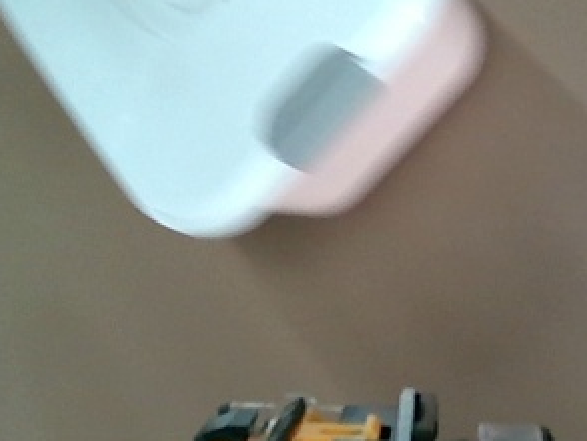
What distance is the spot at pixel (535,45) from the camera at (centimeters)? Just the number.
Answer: 49.8
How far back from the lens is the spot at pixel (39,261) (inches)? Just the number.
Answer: 28.5
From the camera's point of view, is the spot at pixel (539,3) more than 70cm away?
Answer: no
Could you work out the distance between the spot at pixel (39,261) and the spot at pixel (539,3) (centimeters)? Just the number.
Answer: 47.8
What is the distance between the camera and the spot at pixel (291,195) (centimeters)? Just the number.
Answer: 48.2
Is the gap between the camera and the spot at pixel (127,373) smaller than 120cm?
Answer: yes
